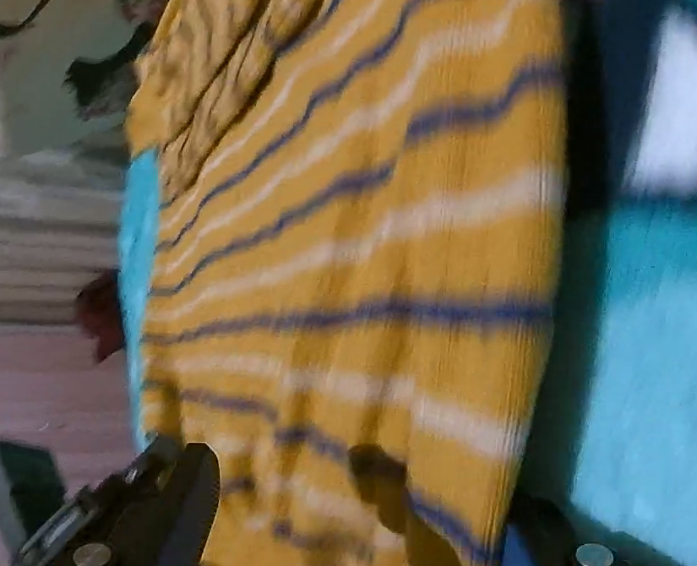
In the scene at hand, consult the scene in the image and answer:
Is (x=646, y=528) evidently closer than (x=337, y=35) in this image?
Yes

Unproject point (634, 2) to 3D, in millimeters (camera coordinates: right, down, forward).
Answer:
(61, -62, 88)

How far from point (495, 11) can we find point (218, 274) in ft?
0.700

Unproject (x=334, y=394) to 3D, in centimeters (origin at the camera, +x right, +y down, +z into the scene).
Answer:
(-0.5, 3.6, 16.5)

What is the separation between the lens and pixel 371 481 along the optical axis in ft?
0.480

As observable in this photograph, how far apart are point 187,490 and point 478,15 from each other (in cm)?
12.7

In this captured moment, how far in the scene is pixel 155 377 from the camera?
14.24 inches

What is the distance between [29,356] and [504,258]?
83.82 inches

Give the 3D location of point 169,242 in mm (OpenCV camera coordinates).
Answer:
(-140, -33, 392)

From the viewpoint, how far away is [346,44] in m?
0.177

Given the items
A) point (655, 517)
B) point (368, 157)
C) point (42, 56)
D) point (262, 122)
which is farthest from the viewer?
point (42, 56)

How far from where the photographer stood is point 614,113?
0.096 meters

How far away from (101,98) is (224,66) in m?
0.415

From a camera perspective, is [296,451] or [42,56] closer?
[296,451]

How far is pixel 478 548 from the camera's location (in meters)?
0.095

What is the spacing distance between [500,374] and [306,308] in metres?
0.098

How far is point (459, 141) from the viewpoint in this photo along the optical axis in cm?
12.0

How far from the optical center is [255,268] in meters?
0.238

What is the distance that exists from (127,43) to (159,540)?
60.6 cm

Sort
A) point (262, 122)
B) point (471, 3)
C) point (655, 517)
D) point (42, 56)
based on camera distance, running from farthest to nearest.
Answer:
point (42, 56) → point (262, 122) → point (471, 3) → point (655, 517)

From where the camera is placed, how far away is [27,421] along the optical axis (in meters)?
1.683

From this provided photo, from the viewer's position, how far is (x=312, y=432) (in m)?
0.176

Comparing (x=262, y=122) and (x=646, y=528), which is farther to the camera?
(x=262, y=122)
